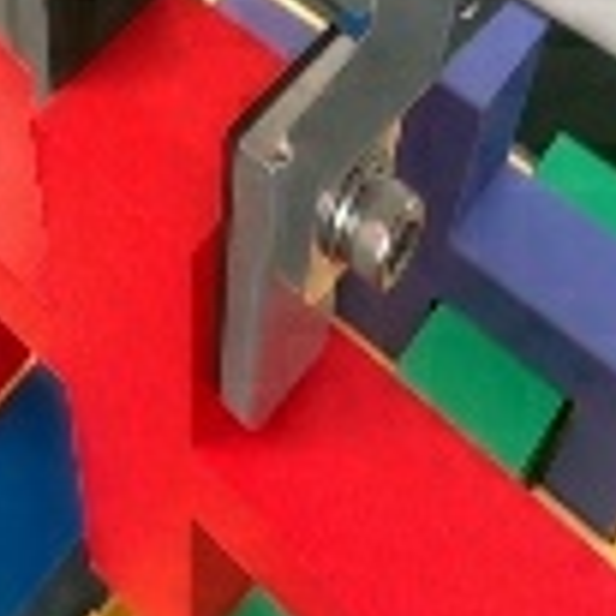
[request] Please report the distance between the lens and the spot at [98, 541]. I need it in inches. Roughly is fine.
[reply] 8 in or so.
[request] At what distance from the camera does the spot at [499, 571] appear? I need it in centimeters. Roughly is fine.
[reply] Estimated at 14 cm.
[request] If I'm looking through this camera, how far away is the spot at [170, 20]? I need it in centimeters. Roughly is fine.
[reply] It's about 15 cm away.
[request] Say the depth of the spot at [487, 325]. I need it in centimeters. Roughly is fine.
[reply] Somewhere near 26 cm.
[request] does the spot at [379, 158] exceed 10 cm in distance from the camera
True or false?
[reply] True.
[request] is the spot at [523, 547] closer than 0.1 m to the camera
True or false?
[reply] False.
